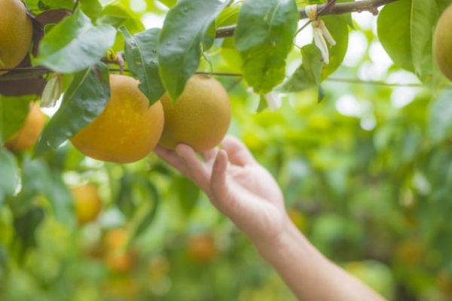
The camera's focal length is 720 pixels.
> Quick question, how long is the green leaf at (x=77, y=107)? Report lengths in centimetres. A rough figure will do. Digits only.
11
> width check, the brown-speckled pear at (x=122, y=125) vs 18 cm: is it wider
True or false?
false
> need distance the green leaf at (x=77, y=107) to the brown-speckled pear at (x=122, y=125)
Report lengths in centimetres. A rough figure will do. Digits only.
6
